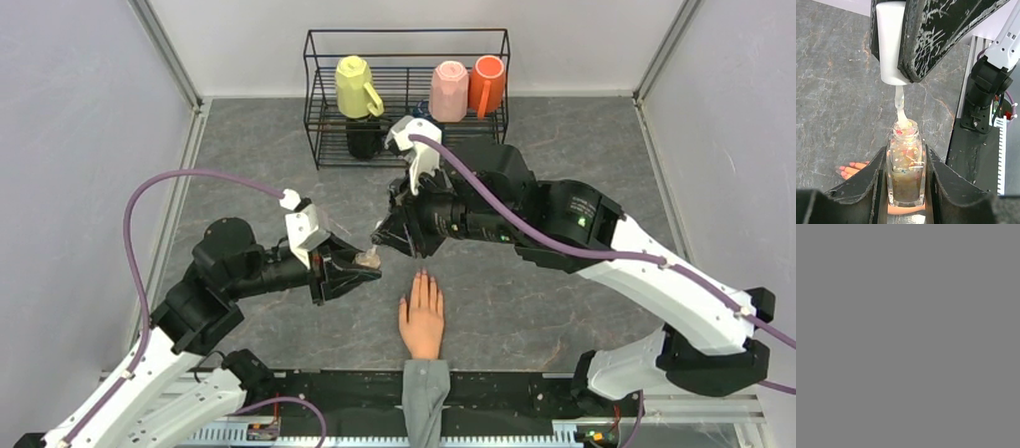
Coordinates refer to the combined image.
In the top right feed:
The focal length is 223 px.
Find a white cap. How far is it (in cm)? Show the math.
Position in the image: (891, 40)
Endpoints: (890, 2), (895, 85)
Size in pixels = √((895 - 890)² + (85 - 2)²) = 83 px
Real size ≈ 3.2 cm
Depth = focal length · real size / size in pixels = 223 · 3.2 / 83 = 8.6 cm
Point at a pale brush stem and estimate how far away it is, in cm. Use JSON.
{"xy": [900, 102], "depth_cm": 10.0}
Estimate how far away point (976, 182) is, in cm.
46.5
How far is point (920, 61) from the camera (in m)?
0.087
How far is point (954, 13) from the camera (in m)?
0.085
